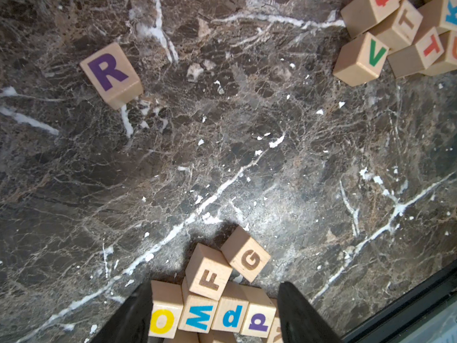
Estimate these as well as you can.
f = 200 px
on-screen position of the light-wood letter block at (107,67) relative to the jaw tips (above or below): above
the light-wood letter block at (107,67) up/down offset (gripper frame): 9 centimeters up
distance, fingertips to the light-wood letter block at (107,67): 15 centimeters
